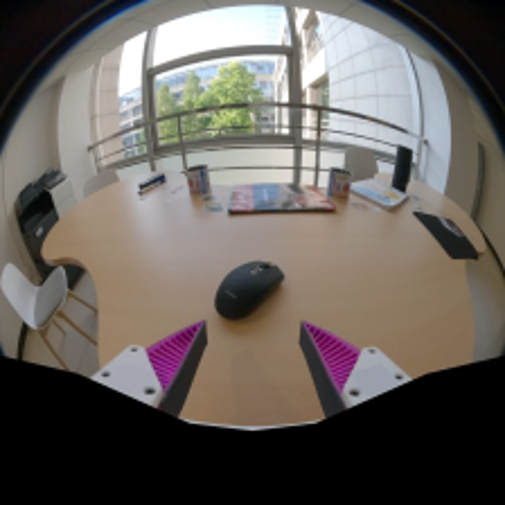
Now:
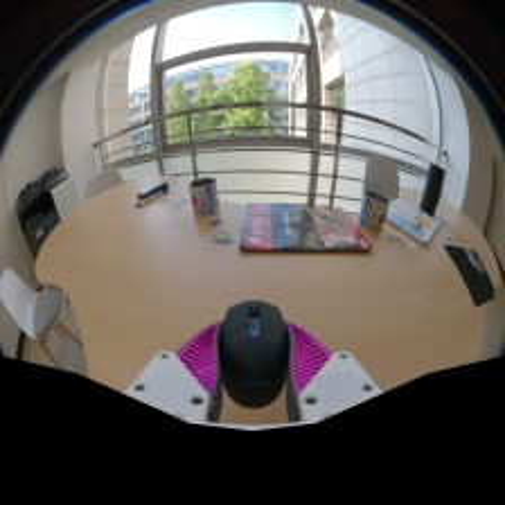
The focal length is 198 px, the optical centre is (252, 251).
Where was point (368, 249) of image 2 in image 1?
[333, 209]
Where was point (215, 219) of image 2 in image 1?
[207, 196]
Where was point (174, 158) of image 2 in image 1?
[166, 158]
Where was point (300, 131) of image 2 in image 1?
[285, 129]
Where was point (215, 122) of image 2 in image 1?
[202, 125]
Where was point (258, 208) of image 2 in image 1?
[242, 185]
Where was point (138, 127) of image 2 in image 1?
[128, 131]
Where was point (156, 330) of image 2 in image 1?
[163, 266]
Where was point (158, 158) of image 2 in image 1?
[150, 159]
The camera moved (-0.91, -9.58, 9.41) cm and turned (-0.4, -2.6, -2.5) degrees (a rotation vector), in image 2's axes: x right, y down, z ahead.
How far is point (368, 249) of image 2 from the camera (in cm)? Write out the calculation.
Same point in image 1: (333, 209)
Lens distortion: too large to triangulate
Depth ≈ 36.4 cm
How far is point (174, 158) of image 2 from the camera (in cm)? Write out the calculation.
Same point in image 1: (166, 158)
Lens distortion: too large to triangulate
Depth ≈ 171.6 cm
